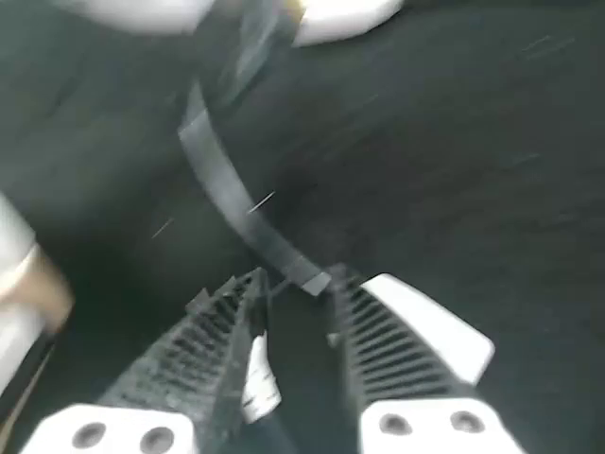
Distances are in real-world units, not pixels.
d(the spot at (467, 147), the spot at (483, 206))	3.1 cm
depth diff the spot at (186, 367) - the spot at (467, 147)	-11.5 cm
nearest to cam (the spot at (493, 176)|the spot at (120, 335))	the spot at (120, 335)
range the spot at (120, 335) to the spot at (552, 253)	18.5 cm
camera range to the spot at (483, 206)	19.4 cm
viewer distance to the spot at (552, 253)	18.7 cm
